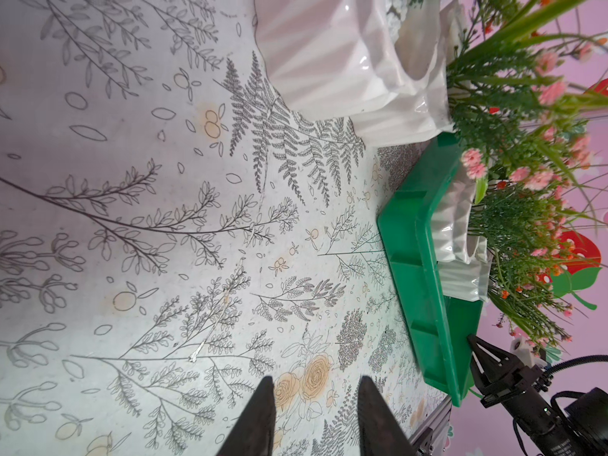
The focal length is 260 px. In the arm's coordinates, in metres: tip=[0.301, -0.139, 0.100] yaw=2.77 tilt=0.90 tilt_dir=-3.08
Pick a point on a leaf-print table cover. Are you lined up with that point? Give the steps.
Leaf-print table cover: pixel (173, 264)
Spot straight below the gripper: (208, 315)
Offset right in the image ≈ -0.017 m
Offset up in the image ≈ 0.032 m
Image right, in the arm's axes = (cos(yaw), sin(yaw)) = (cos(2.77), sin(2.77)) = (-0.932, 0.363)
Image up, in the arm's axes = (-sin(yaw), cos(yaw)) = (-0.363, -0.932)
Move = offset right · image right + offset up · image up = -0.017 · (-0.932, 0.363) + 0.032 · (-0.363, -0.932) = (0.004, -0.036) m
Goal = tip + move = (0.301, -0.139) + (0.004, -0.036) = (0.305, -0.175) m
Length of the move = √(0.004² + (-0.036)²) = 0.036 m
Lined up (within 0.02 m)? 0.036 ≥ 0.02, so no
